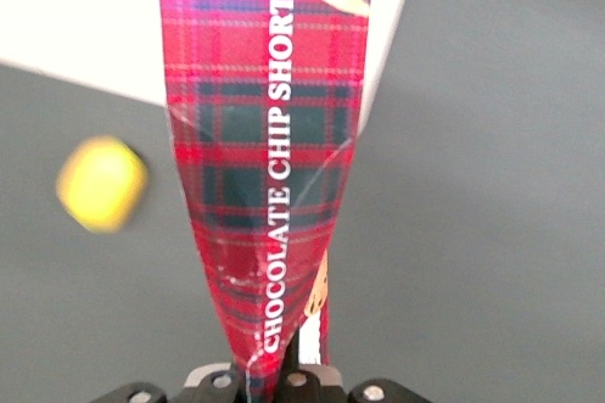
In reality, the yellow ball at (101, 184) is 7 cm wide.
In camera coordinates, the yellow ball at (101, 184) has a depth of 39 cm.
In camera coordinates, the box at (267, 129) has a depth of 8 cm.
